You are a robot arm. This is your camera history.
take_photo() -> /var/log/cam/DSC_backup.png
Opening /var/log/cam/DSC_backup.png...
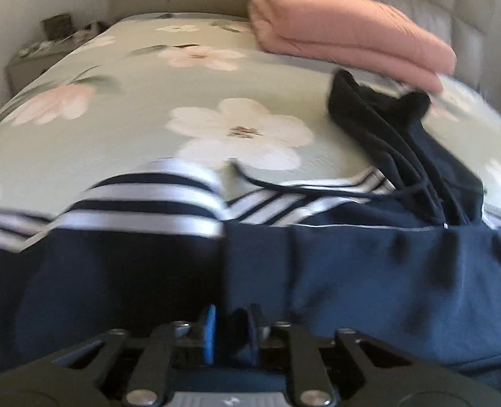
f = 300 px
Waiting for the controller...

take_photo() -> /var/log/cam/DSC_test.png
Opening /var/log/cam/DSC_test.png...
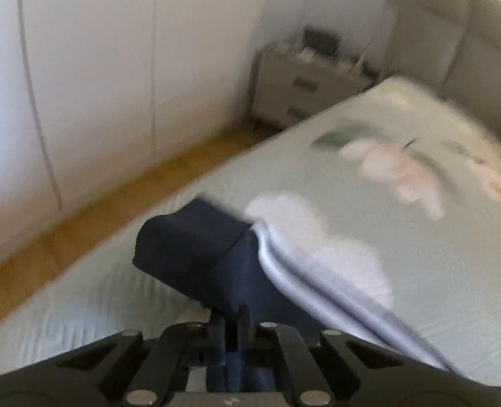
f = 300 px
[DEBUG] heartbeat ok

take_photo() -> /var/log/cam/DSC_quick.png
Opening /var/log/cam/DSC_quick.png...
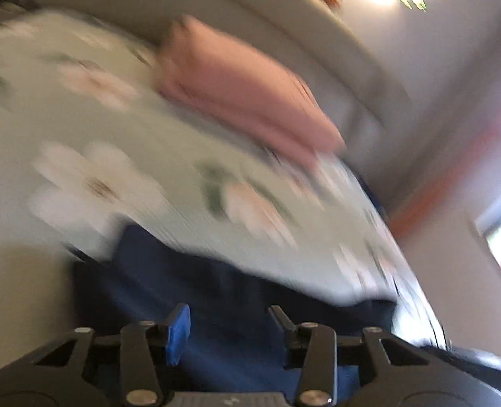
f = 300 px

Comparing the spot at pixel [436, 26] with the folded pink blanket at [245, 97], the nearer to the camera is the folded pink blanket at [245, 97].
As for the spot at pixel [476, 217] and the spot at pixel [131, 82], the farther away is the spot at pixel [476, 217].
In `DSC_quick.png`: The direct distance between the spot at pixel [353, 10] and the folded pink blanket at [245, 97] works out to 1.12m.
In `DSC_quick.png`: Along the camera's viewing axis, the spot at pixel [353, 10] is 1.34m out.
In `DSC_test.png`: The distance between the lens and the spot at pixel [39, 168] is 0.76m.
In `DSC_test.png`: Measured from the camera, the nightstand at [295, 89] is 1.27m away.
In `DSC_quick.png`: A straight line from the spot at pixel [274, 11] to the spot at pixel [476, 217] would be 1.66m long.
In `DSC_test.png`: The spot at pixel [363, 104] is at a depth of 0.62m.
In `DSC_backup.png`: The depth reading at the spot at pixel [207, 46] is 0.72m.
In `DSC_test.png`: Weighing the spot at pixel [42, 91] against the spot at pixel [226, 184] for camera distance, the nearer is the spot at pixel [226, 184].
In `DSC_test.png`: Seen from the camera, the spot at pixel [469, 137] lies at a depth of 0.73m.
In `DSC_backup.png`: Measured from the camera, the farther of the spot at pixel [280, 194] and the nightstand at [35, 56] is the nightstand at [35, 56].
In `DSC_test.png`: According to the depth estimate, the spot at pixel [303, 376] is 0.06m from the camera.
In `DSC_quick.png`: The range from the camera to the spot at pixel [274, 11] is 1.15m.
